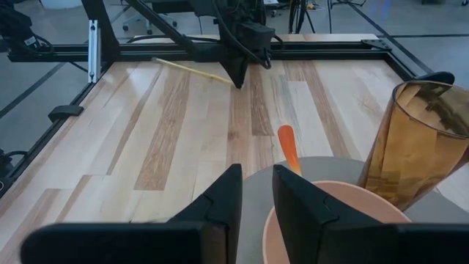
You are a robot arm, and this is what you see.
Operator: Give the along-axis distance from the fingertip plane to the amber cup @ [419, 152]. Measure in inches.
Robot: 4.0 inches along the approach axis.
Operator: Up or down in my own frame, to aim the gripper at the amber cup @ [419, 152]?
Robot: The gripper should go down.
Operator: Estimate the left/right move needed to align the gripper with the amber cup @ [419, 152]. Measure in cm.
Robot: It's 16.0 centimetres right.
